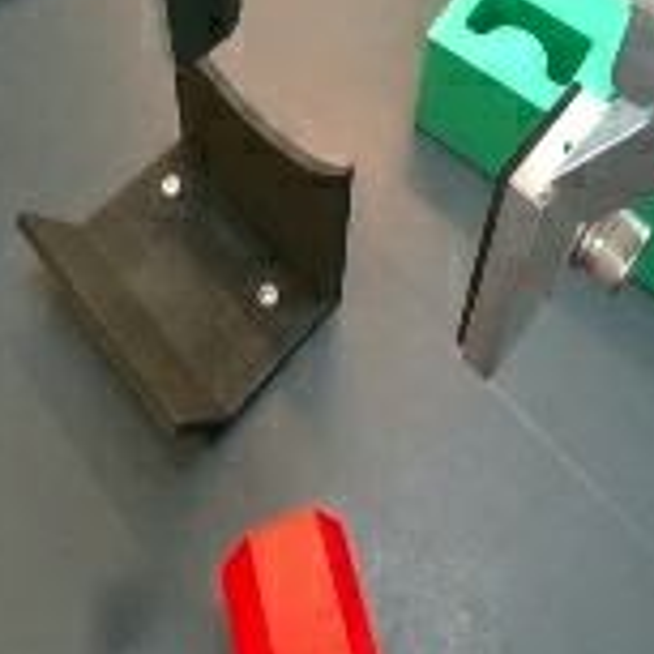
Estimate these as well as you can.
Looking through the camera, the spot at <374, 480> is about 30.4 centimeters away.
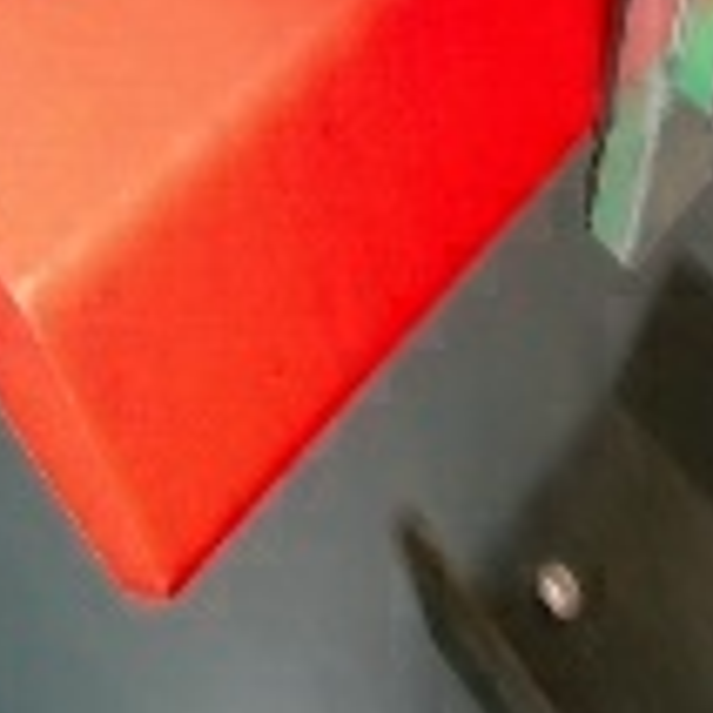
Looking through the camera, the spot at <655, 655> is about 29.0 centimeters away.
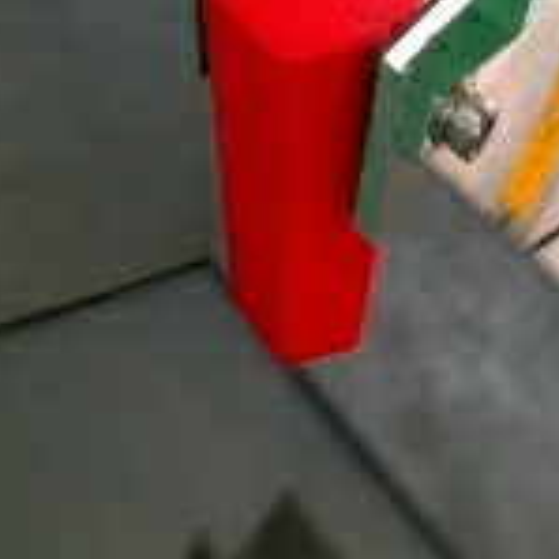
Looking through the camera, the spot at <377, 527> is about 47.9 centimeters away.
